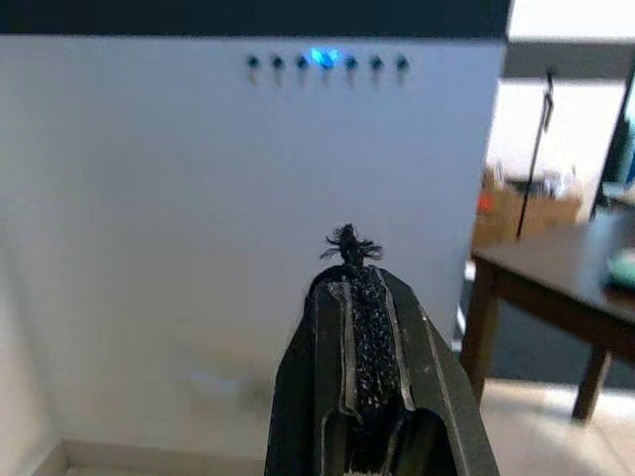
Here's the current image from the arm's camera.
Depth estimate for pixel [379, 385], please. roughly 0.070 m
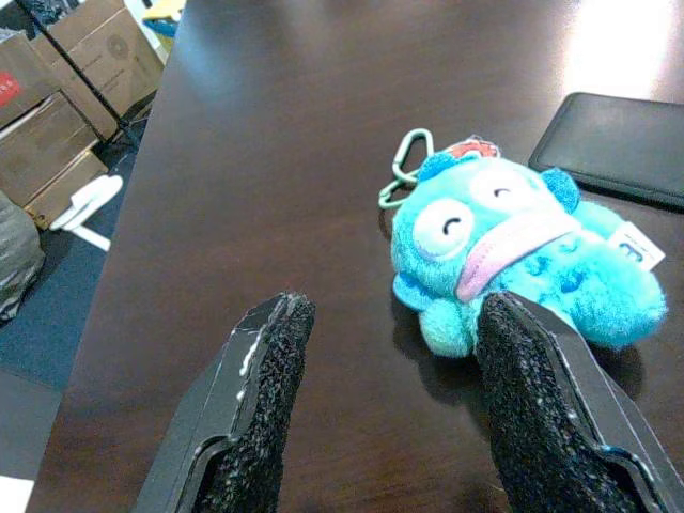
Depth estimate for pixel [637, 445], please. roughly 0.062 m
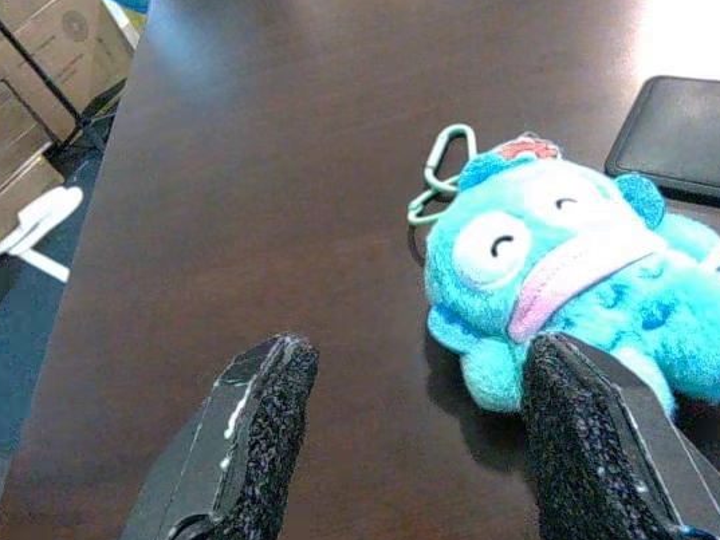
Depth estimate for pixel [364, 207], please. roughly 0.222 m
